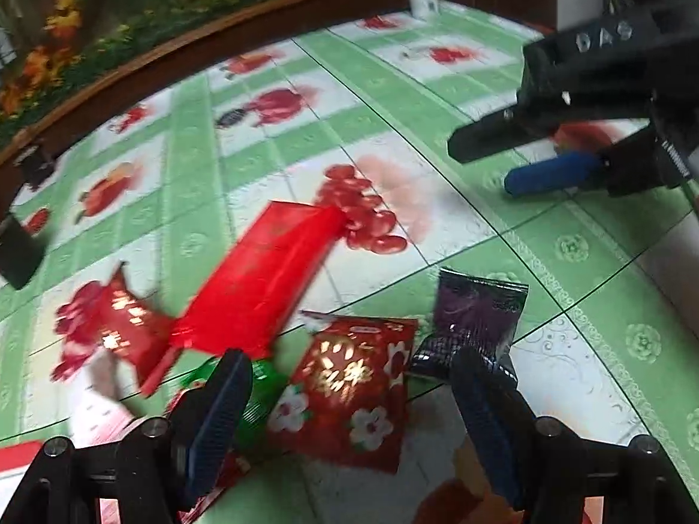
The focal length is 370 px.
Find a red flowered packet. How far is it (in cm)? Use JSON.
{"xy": [351, 397], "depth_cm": 13.9}
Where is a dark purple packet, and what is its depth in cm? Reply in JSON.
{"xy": [471, 320], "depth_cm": 15.4}
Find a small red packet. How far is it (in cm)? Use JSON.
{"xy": [123, 326], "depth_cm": 16.4}
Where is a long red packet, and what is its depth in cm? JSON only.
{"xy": [261, 278], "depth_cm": 18.3}
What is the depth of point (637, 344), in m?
0.14
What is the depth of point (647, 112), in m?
0.10
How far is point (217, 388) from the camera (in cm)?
9.1
